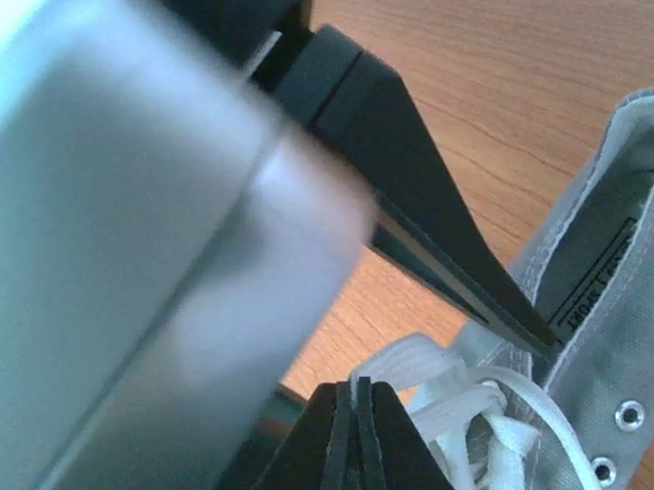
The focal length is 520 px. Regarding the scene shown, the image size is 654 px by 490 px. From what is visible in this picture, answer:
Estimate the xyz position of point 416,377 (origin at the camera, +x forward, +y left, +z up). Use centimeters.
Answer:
(12.2, -2.1, -3.1)

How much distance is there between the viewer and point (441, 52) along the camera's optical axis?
0.940 feet

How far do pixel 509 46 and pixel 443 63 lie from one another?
38mm

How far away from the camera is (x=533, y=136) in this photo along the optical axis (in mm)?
232

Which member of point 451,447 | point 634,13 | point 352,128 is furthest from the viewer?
point 634,13

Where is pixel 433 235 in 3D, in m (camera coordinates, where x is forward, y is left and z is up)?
(0.105, -0.022, 0.002)

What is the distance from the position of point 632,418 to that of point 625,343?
0.069 ft

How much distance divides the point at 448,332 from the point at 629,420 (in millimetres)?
93

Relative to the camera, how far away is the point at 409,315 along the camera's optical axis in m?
0.24

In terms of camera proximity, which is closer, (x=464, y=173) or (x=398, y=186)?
(x=398, y=186)

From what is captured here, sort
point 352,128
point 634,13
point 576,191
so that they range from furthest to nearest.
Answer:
point 634,13, point 576,191, point 352,128

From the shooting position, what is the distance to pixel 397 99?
0.10m

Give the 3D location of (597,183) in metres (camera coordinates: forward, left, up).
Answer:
(0.149, -0.080, 0.018)

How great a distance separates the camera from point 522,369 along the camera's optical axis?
14.4cm

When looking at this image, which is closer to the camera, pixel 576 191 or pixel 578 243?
pixel 576 191

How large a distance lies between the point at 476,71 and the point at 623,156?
13.6 centimetres

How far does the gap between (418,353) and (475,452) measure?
34mm

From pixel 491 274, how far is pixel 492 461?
5.0 cm

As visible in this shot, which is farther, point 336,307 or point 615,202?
point 336,307

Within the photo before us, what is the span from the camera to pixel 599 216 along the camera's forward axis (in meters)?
0.17

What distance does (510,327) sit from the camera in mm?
123

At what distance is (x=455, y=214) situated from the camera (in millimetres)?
107

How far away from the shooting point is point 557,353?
140 mm
